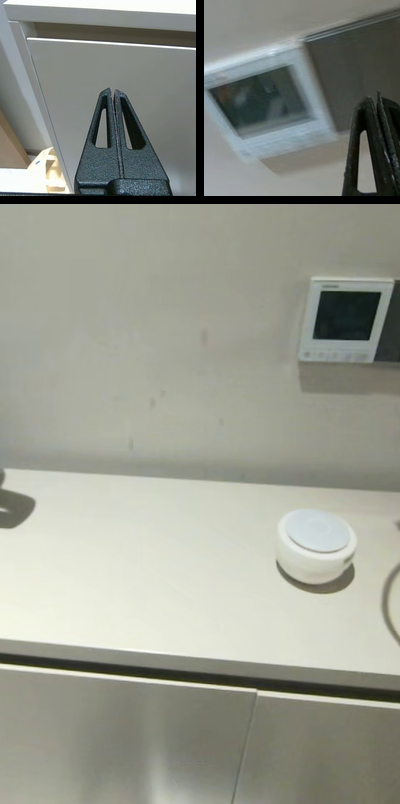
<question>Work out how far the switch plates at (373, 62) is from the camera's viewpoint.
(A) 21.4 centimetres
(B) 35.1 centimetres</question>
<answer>(A) 21.4 centimetres</answer>
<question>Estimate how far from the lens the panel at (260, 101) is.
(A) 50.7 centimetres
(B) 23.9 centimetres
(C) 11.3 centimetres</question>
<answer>(B) 23.9 centimetres</answer>
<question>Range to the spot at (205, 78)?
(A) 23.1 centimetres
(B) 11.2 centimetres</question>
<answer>(A) 23.1 centimetres</answer>
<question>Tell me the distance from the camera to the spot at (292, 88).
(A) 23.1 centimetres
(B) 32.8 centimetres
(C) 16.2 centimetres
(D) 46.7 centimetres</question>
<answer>(A) 23.1 centimetres</answer>
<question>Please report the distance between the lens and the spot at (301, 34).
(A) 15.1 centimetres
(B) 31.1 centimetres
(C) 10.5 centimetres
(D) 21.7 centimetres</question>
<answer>(D) 21.7 centimetres</answer>
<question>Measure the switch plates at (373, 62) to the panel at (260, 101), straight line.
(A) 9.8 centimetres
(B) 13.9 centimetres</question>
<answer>(A) 9.8 centimetres</answer>
